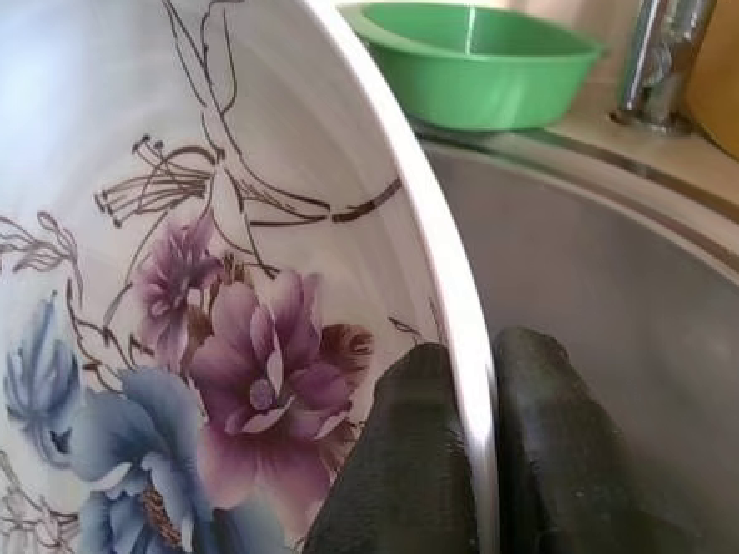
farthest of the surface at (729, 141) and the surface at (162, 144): the surface at (729, 141)
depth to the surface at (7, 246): 18 cm
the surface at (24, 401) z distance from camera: 17 cm
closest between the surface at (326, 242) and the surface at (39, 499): the surface at (326, 242)
